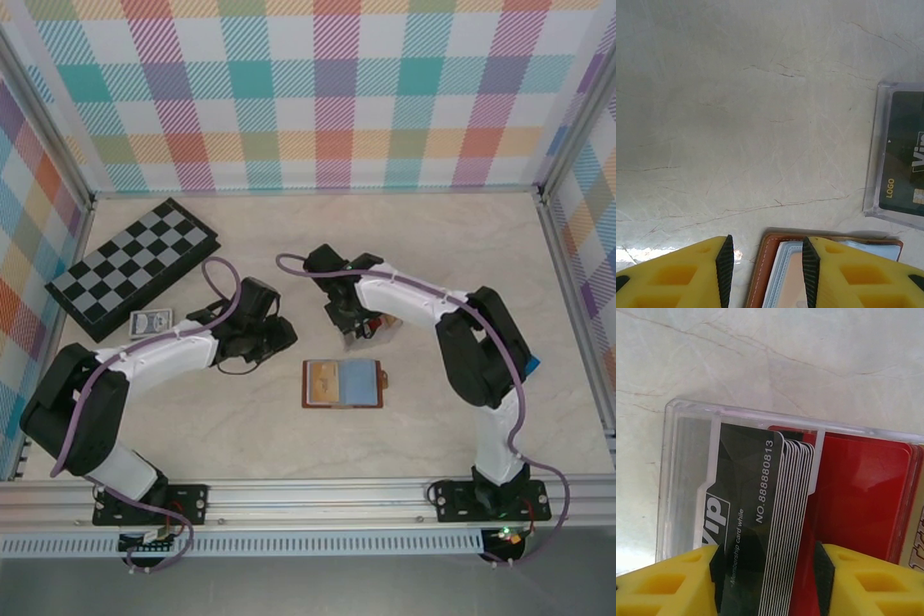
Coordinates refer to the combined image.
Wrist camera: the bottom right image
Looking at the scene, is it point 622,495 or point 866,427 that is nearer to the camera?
point 622,495

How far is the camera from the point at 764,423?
0.127 meters

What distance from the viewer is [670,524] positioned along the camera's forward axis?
12.3cm

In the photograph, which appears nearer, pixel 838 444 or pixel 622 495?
pixel 838 444

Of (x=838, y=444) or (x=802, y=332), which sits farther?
(x=802, y=332)

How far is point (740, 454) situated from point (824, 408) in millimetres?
71

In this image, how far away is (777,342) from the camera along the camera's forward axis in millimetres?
122

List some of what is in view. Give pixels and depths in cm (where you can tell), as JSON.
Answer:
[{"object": "red card", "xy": [858, 494], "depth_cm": 8.8}, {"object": "clear tray", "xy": [686, 475]}]

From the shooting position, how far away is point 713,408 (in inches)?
4.69

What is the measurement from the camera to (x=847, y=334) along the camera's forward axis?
0.434 ft

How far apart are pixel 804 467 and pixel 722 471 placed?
29 millimetres

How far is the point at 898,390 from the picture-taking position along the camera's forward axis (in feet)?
0.487

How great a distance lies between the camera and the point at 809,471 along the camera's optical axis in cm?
8.1

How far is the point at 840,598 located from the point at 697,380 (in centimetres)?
10.2

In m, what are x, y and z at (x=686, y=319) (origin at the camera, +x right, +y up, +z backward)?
(-0.037, 0.062, -0.109)

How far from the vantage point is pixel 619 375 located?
0.344ft

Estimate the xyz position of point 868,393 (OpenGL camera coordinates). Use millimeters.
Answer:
(56, 39, -143)

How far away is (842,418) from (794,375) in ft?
0.118
